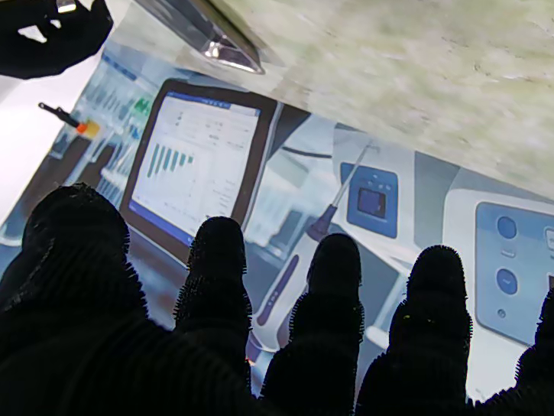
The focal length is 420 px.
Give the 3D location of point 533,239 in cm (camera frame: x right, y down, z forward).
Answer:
(33.0, 4.0, 51.9)

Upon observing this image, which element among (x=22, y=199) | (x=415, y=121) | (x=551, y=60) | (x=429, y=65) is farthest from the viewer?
(x=22, y=199)

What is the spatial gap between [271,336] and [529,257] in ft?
1.260

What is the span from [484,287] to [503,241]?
6.6 cm

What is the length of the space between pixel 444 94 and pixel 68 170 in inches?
40.30

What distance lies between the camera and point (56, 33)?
15.07 inches

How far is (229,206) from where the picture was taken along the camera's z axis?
2.602 feet

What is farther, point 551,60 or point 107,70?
point 107,70

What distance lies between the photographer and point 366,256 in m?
0.622

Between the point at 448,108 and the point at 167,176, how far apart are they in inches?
27.17

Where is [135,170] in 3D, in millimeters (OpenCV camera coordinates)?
(-319, -86, 966)

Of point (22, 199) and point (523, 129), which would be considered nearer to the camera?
point (523, 129)

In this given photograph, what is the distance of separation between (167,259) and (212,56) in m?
0.448

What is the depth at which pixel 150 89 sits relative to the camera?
3.404 ft

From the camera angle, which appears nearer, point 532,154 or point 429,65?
point 429,65

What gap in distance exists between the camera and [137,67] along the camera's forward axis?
1.094m

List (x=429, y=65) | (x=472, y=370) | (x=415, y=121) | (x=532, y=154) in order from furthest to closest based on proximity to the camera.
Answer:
1. (x=472, y=370)
2. (x=415, y=121)
3. (x=532, y=154)
4. (x=429, y=65)

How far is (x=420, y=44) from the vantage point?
0.257m

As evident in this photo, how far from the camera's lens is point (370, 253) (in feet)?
2.036

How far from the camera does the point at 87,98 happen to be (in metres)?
1.163

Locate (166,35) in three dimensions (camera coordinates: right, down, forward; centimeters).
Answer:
(-14.7, -23.3, 56.1)

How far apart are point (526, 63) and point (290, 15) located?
0.561ft

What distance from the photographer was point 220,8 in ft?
1.222
